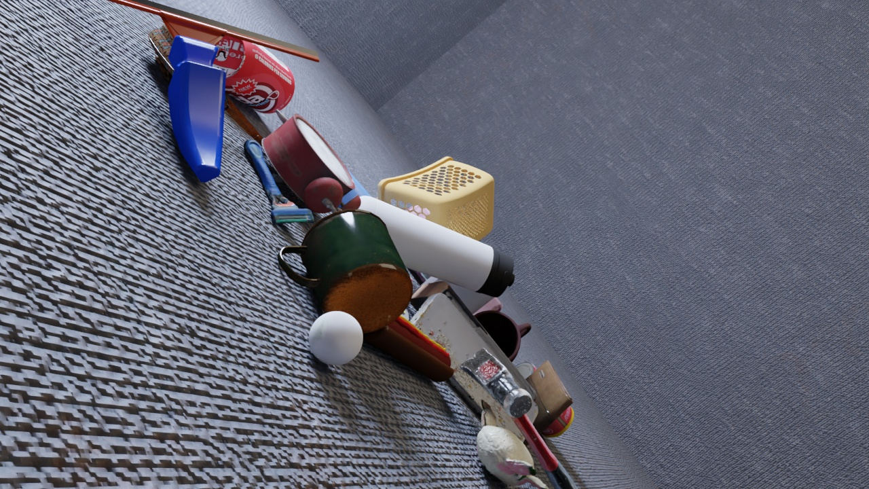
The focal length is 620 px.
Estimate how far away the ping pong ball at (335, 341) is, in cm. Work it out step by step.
Opposite edges: (307, 338), (363, 338)
Actual size parallel to the image plane ≈ 4.2 cm
Size in the image = 363 - 307 = 56 px
Distance = focal length * actual size / size in the image = 620 * 4.2 / 56 = 46.5 cm
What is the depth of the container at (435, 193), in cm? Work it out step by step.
Opposite edges: (379, 181), (492, 228)
Actual size parallel to the image plane ≈ 19.2 cm
Size in the image = sqrt((492 - 379)^2 + (228 - 181)^2) = 122 px
Distance = focal length * actual size / size in the image = 620 * 19.2 / 122 = 97.6 cm
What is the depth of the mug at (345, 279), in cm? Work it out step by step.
Opposite edges: (316, 222), (393, 321)
Actual size parallel to the image plane ≈ 11.1 cm
Size in the image = sqrt((393 - 316)^2 + (321 - 222)^2) = 125 px
Distance = focal length * actual size / size in the image = 620 * 11.1 / 125 = 55.1 cm
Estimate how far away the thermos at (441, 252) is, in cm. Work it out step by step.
Opposite edges: (349, 206), (514, 276)
Actual size parallel to the image plane ≈ 23.7 cm
Size in the image = sqrt((514 - 349)^2 + (276 - 206)^2) = 179 px
Distance = focal length * actual size / size in the image = 620 * 23.7 / 179 = 82.1 cm
